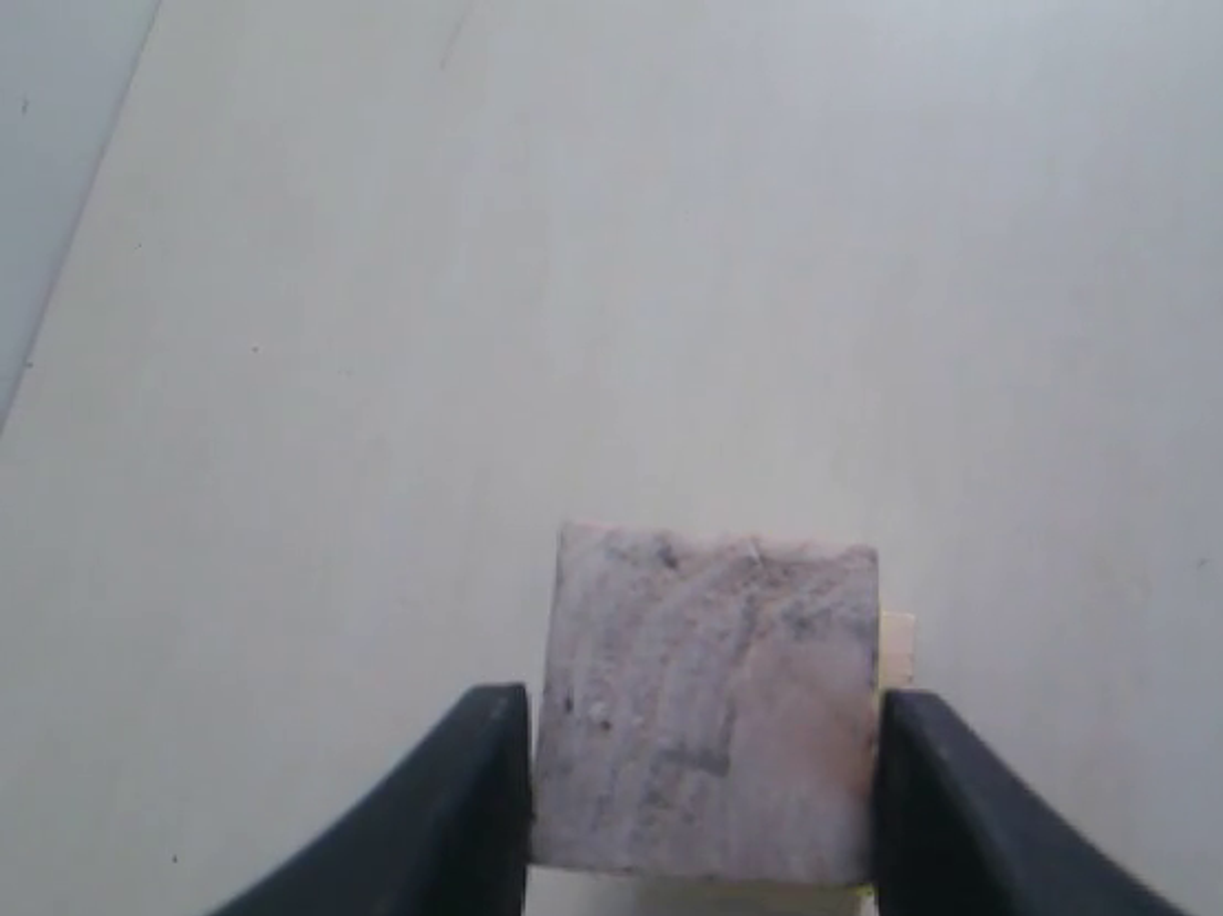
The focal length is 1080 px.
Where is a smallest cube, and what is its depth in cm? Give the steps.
Position in the image: (709, 707)
Edge pixels: (544, 694), (875, 720)
Size in the image = sqrt((875 - 544)^2 + (720 - 694)^2) = 332 px
Real size ≈ 3.5 cm
Depth = focal length * real size / size in the image = 1080 * 3.5 / 332 = 11.4 cm
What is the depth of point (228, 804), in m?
0.381
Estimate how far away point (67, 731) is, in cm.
39.5
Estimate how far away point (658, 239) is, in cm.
42.3
